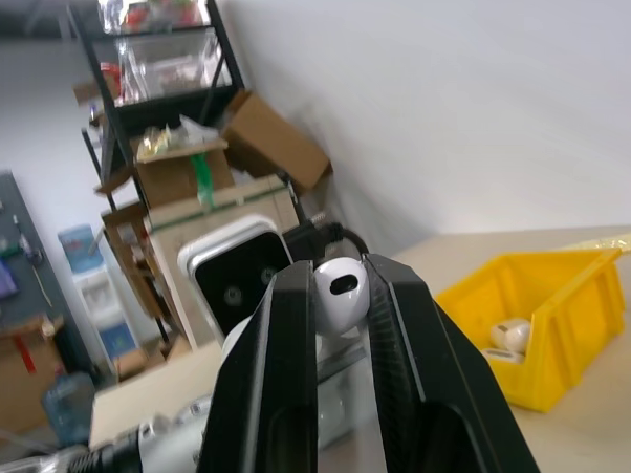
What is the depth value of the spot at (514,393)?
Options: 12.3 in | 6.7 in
12.3 in
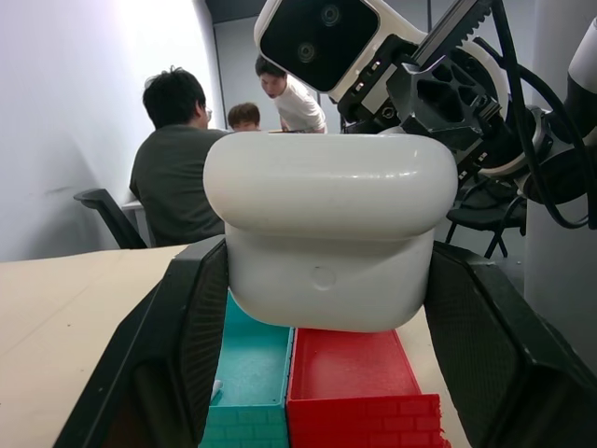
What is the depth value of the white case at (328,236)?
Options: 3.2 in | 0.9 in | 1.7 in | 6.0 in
3.2 in
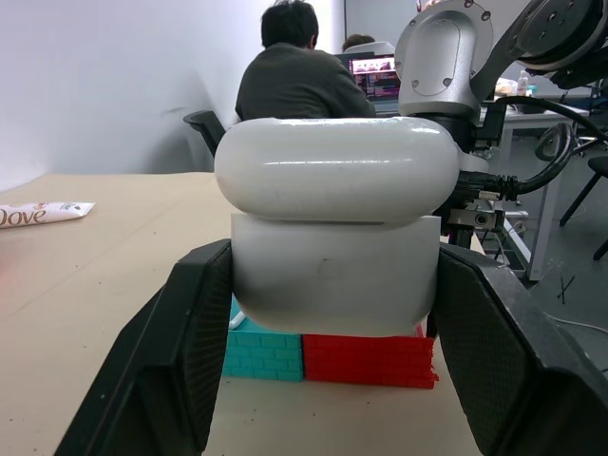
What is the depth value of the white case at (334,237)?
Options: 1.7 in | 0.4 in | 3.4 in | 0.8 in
3.4 in
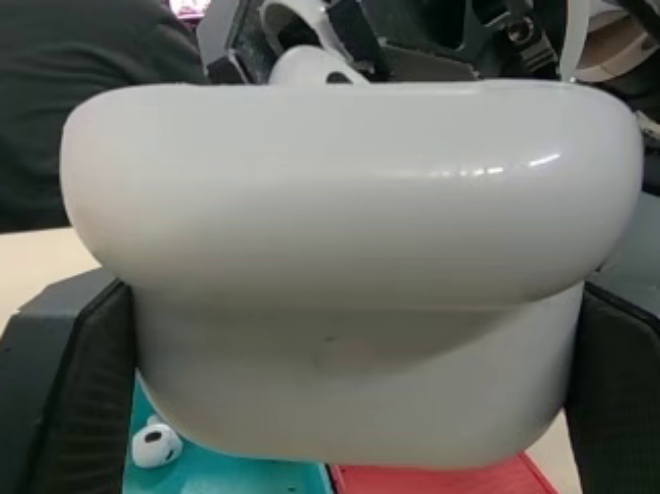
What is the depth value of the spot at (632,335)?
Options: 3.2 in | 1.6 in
3.2 in
